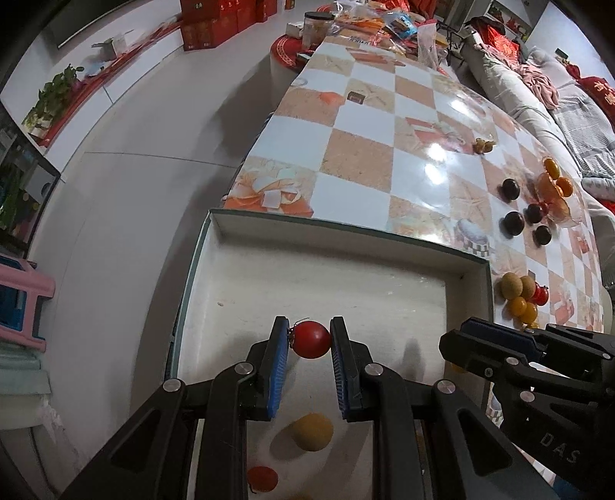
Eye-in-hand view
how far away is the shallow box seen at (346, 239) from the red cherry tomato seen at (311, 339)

As the crow flies, the red cherry tomato seen at (311, 339) to the shallow box seen at (346, 239) is 2.9 in.

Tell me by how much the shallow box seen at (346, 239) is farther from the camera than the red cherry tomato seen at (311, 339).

Depth-wise, the shallow box seen at (346, 239) exceeds the red cherry tomato seen at (311, 339) by 1.7 in.

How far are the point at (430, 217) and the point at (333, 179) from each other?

Measured in 3D, the distance from the point at (430, 217) to the point at (333, 179) is 3.8 in.

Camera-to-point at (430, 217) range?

As far as I can tell, the point at (430, 217) is 7.7 in from the camera.

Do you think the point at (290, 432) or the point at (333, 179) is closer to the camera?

Of the point at (290, 432) and the point at (333, 179), nearest the camera position is the point at (290, 432).

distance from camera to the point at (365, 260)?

Along the camera's viewing axis, the point at (365, 260) is 6.8 in out.

